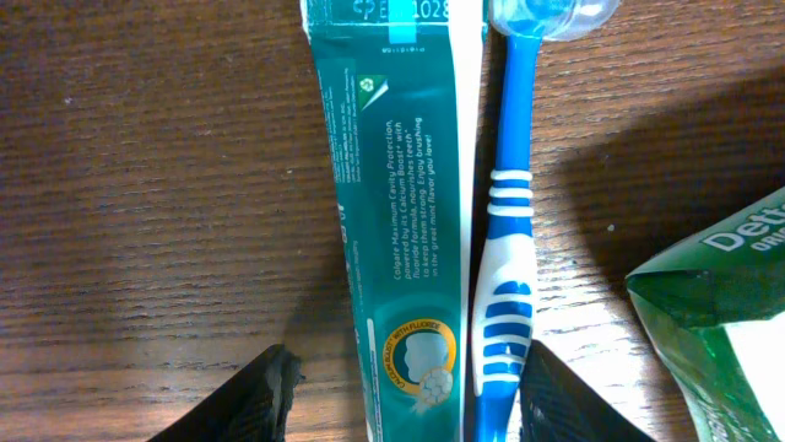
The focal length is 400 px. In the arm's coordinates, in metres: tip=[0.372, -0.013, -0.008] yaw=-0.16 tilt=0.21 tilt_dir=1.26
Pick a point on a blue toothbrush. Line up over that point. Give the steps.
Blue toothbrush: pixel (532, 20)
Going straight down, the gripper lands at: (388, 366)
Gap right in the image ≈ 0.027 m
Gap up in the image ≈ 0.074 m
Image right, in the arm's axes = (cos(yaw), sin(yaw)) = (cos(-0.16), sin(-0.16)) = (0.987, -0.159)
Image up, in the arm's axes = (-sin(yaw), cos(yaw)) = (0.159, 0.987)
Move = gap right · image right + gap up · image up = 0.027 · (0.987, -0.159) + 0.074 · (0.159, 0.987) = (0.038, 0.069) m
Goal = tip + move = (0.372, -0.013) + (0.038, 0.069) = (0.410, 0.056) m
Length of the move = √(0.038² + 0.069²) = 0.079 m
Lined up before the move (within 0.02 m)? 0.079 ≥ 0.02, so no
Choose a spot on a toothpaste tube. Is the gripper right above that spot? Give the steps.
Toothpaste tube: pixel (396, 48)
Going straight down, the gripper lands at: (388, 366)
Gap right in the image ≈ 0.001 m
Gap up in the image ≈ 0.069 m
Image right, in the arm's axes = (cos(yaw), sin(yaw)) = (cos(-0.16), sin(-0.16)) = (0.987, -0.159)
Image up, in the arm's axes = (-sin(yaw), cos(yaw)) = (0.159, 0.987)
Move = gap right · image right + gap up · image up = 0.001 · (0.987, -0.159) + 0.069 · (0.159, 0.987) = (0.012, 0.068) m
Goal = tip + move = (0.372, -0.013) + (0.012, 0.068) = (0.384, 0.055) m
Length of the move = √(0.012² + 0.068²) = 0.069 m
Lined up (within 0.02 m)? 0.069 ≥ 0.02, so no
